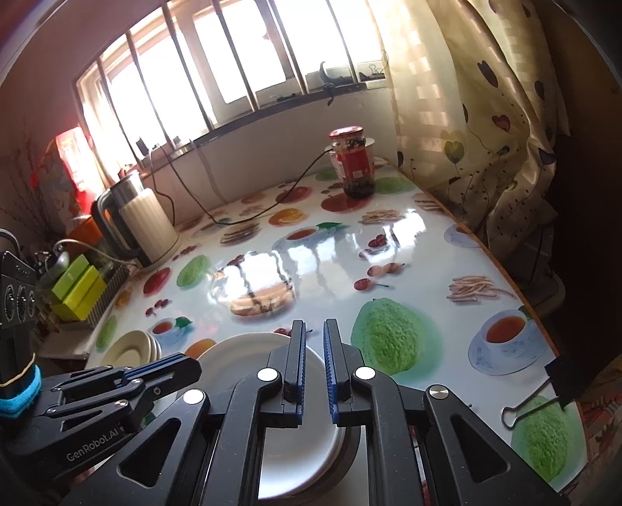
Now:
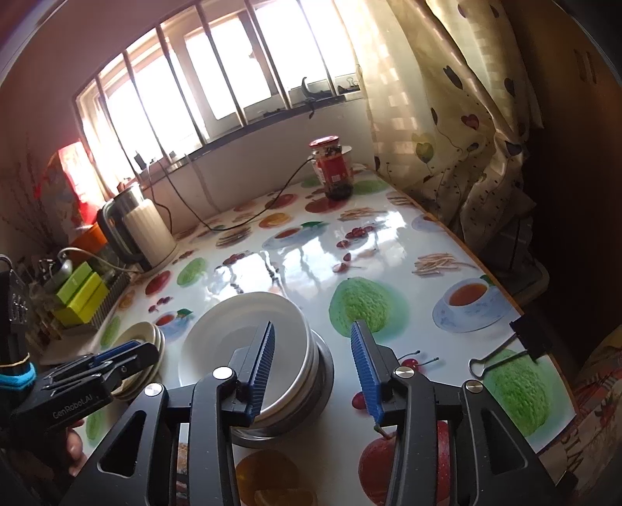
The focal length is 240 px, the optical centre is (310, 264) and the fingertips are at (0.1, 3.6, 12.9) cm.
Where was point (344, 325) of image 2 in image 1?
[369, 359]
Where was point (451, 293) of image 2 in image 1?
[489, 327]
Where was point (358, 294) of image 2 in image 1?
[385, 321]
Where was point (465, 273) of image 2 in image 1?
[503, 303]
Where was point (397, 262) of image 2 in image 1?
[429, 282]
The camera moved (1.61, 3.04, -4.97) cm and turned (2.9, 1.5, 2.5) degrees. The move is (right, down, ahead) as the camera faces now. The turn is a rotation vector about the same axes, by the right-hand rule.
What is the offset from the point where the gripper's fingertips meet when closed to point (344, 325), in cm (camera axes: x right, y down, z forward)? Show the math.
Match in image 1: (369, 359)
Lens distortion: too large to triangulate
Depth by eye ≈ 25.4 cm
Right of the camera ≈ 3.7 cm
Down from the camera ≈ 6.7 cm
Offset = (right, down, depth) - fingertips = (3.7, 6.7, 25.4) - (0.1, 3.6, 12.9) = (3.6, 3.1, 12.5) cm
Between the fingers? no
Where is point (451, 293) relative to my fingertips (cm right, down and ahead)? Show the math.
Match in image 1: (489, 327)
Lens distortion: too large to triangulate
Depth by eye ≈ 23.1 cm
Right of the camera ≈ 15.7 cm
Down from the camera ≈ 3.2 cm
Offset = (right, down, depth) - fingertips = (15.7, 3.2, 23.1) - (0.1, 3.6, 12.9) = (15.6, -0.4, 10.2) cm
Between the fingers? no
